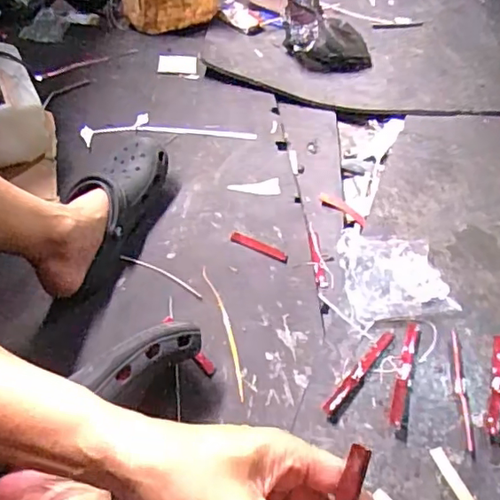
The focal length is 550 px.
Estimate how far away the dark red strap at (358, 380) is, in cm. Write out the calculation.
Endpoints: (388, 331), (326, 417)
Actual size ≈ 12.4 cm
Size in pixels = √((388 - 326)² + (417 - 331)²) = 106 px
Distance from the camera = focal length × actual size / size in pixels = 550 × 12.4 / 106 = 64.3 cm
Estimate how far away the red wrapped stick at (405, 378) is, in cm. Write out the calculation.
Endpoints: (411, 322), (395, 434)
Actual size ≈ 13.2 cm
Size in pixels = √((411 - 395)² + (434 - 322)²) = 113 px
Distance from the camera = focal length × actual size / size in pixels = 550 × 13.2 / 113 = 64.2 cm
